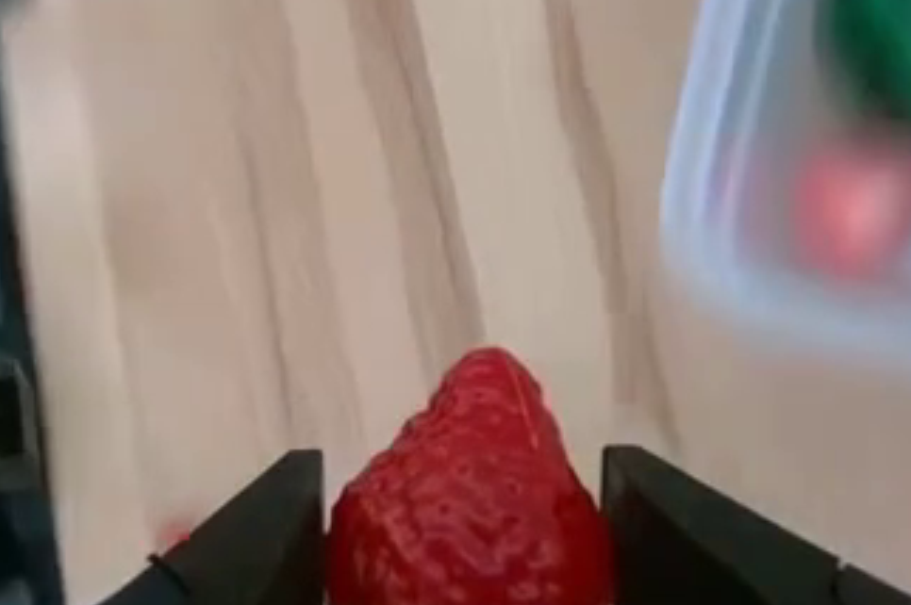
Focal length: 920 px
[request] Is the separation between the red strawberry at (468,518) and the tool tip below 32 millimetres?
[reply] yes
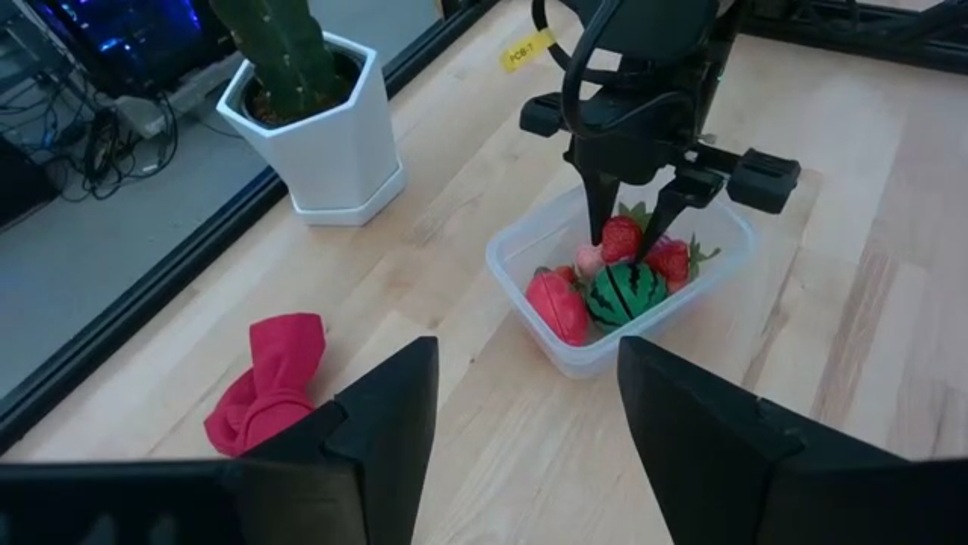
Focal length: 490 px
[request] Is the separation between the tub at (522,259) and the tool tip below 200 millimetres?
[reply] no
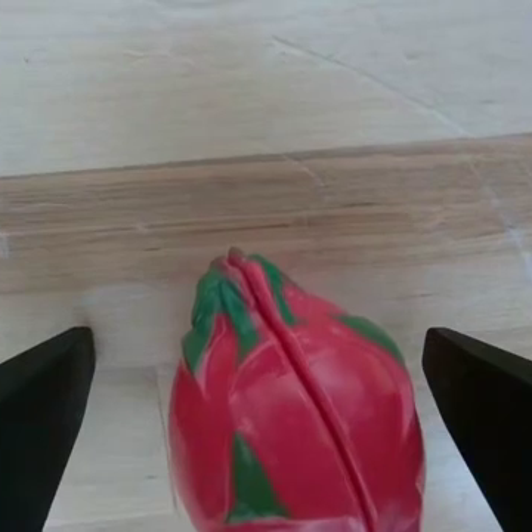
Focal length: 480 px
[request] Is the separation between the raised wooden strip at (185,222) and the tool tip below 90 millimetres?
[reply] yes
